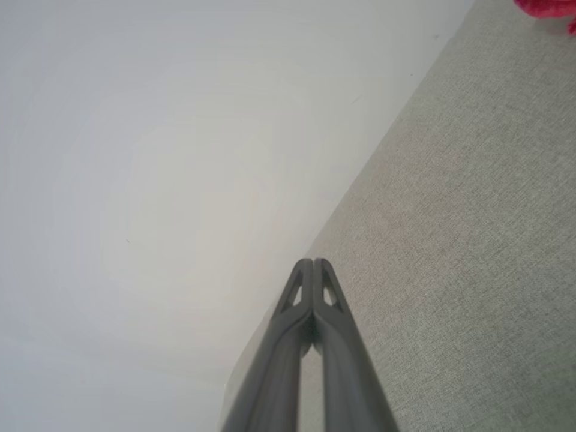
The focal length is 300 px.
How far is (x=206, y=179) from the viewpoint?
60.4 centimetres

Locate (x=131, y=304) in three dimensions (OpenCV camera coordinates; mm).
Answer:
(-405, 231, 792)

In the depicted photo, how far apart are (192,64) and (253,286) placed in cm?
51.7

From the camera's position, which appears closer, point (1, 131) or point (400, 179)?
point (400, 179)

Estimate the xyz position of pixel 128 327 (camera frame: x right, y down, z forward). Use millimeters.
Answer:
(-437, 306, 833)

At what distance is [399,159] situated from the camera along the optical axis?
307 millimetres

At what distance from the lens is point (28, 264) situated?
67.3cm

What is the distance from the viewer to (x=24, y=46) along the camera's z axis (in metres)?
0.444

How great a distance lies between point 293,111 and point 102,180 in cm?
38.4

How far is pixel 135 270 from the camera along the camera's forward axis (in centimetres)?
72.4

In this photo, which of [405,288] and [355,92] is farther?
[355,92]

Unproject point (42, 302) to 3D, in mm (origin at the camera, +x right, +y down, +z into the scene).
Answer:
(-599, 212, 745)

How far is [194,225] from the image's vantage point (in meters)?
0.652

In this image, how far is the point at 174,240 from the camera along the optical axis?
672mm

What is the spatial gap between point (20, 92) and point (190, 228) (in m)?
0.357

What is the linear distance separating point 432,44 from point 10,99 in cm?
69.6

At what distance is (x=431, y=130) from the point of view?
0.272 meters

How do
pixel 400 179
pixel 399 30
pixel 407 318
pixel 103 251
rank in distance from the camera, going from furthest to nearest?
pixel 103 251
pixel 399 30
pixel 400 179
pixel 407 318

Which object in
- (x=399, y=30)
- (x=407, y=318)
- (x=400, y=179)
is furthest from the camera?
(x=399, y=30)

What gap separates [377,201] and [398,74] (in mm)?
315

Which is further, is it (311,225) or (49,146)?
(311,225)

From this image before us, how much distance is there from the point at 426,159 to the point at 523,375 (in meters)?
0.183

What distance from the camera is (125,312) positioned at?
0.809m
